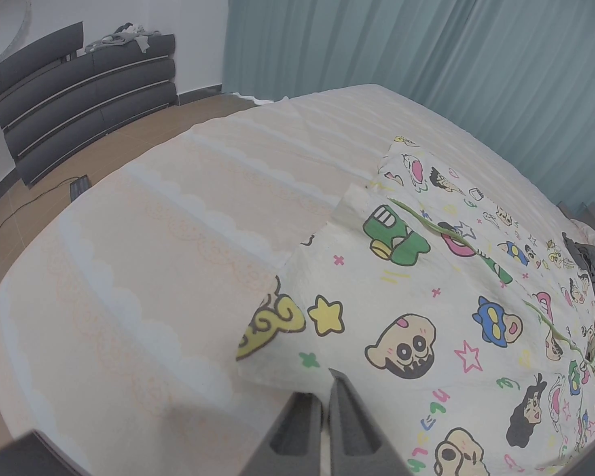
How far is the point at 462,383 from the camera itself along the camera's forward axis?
0.08 m

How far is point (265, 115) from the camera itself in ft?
0.97

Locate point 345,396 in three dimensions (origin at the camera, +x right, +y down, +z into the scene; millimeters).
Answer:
(16, 57, 62)

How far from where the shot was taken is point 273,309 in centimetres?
9.6

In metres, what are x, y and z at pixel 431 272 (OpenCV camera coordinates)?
(0.088, 0.021, 0.121)

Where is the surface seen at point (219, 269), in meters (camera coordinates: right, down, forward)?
(-0.045, 0.017, 0.116)

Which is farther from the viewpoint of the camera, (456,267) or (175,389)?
(456,267)

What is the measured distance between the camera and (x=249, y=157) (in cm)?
20.4

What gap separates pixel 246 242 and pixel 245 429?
0.335 ft

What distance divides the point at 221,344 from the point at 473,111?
165.5 cm

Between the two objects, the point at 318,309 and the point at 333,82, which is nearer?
the point at 318,309

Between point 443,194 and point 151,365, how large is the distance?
311mm

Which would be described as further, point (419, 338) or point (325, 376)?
point (419, 338)

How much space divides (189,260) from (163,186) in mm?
82

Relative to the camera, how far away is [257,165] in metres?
0.20

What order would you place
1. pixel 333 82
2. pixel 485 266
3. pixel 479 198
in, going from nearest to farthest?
pixel 485 266
pixel 479 198
pixel 333 82

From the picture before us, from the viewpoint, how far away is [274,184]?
0.18 metres

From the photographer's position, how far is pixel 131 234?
0.12 meters

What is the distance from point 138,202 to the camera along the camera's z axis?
0.14 m

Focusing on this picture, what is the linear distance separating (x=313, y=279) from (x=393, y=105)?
2.425 feet

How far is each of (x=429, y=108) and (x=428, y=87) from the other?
135mm

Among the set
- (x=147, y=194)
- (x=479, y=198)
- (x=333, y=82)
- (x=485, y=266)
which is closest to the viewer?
(x=485, y=266)

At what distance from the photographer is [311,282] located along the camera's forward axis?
0.365 feet
